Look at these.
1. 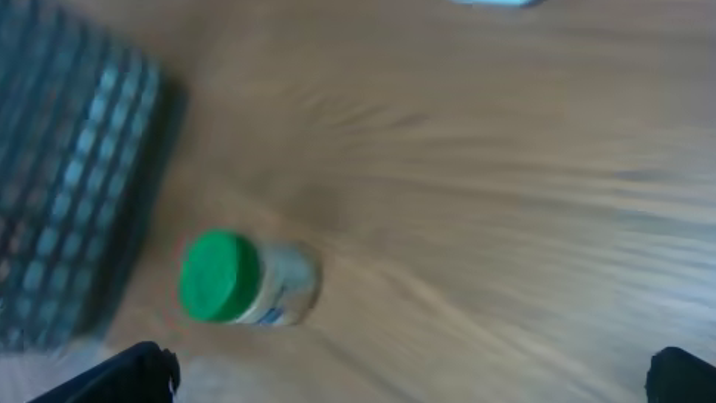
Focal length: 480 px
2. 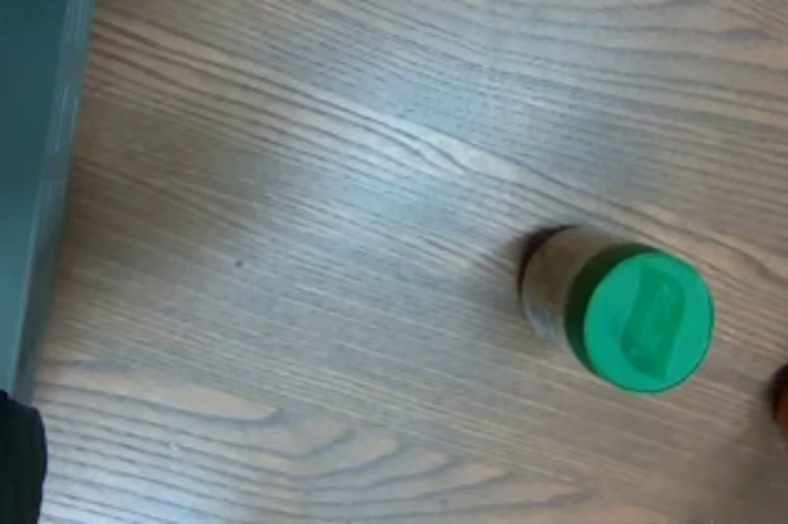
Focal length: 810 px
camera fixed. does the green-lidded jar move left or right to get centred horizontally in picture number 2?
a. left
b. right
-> a.
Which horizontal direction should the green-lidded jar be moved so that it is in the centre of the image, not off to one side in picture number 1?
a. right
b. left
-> a.
